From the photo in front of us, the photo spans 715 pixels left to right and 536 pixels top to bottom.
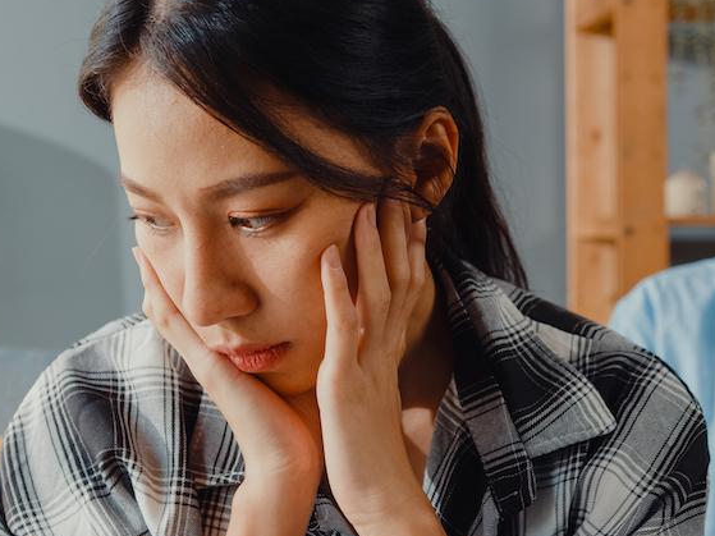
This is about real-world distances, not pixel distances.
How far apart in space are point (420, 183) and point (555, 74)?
7.02 ft

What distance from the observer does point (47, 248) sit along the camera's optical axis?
9.46 feet

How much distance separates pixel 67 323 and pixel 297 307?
2189 millimetres

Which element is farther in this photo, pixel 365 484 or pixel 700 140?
pixel 700 140

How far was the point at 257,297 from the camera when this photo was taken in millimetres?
843

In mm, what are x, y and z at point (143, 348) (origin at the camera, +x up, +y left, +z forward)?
(-75, 194, 1002)

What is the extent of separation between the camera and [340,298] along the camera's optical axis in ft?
2.78

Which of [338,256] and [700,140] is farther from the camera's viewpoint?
[700,140]

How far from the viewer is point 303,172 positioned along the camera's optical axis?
802mm

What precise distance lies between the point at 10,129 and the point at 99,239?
1.15ft

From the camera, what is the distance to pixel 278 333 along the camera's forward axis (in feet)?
2.86

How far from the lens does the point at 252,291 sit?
837 mm

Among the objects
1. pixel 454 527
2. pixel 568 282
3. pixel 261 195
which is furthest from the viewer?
pixel 568 282

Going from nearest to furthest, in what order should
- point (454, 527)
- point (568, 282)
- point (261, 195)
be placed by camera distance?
1. point (261, 195)
2. point (454, 527)
3. point (568, 282)

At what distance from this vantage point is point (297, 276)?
83 cm

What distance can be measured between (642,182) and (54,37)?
1550mm

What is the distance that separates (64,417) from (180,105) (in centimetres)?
32

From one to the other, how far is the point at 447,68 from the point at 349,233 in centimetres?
21

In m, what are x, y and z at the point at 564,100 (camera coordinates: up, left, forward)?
(0.47, -0.58, 2.94)

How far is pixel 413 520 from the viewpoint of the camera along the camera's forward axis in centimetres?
84

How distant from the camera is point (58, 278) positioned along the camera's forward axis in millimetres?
2897

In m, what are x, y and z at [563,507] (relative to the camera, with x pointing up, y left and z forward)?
(-0.21, -0.18, 0.91)

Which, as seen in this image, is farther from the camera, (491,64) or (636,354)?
(491,64)
